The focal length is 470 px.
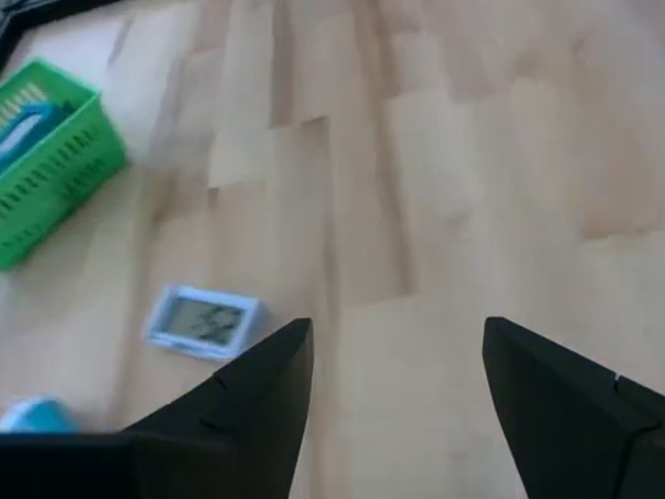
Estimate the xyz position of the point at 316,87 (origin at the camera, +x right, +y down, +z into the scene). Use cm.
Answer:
(-1.1, -12.2, 35.1)

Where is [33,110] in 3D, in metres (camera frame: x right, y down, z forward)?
(-0.219, -0.102, 0.352)

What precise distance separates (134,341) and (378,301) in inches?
5.63

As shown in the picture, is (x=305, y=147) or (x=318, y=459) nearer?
(x=318, y=459)

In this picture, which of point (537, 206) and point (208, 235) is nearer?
point (537, 206)

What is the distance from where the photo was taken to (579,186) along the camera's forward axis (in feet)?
0.79

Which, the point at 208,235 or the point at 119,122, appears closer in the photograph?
the point at 208,235

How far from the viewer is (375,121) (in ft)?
1.03

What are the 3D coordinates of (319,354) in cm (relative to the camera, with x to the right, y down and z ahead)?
(-0.6, 5.3, 23.5)

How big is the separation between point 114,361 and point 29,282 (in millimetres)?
109

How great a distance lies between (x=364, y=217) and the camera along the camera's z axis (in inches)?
10.70

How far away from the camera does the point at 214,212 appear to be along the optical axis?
1.019ft

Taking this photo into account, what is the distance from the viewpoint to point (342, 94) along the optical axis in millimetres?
338

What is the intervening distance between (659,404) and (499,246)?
0.18 metres

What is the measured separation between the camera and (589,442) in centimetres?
6.4

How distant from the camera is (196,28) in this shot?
44.9 cm

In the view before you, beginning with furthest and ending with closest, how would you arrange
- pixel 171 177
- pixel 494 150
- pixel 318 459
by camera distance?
pixel 171 177, pixel 494 150, pixel 318 459

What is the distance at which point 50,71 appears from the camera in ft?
1.22

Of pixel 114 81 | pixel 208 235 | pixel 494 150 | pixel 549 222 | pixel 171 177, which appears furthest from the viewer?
pixel 114 81

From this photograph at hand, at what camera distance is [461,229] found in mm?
249

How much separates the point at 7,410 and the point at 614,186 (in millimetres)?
356

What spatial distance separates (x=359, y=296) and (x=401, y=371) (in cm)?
4.6

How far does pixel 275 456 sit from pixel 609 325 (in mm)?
183
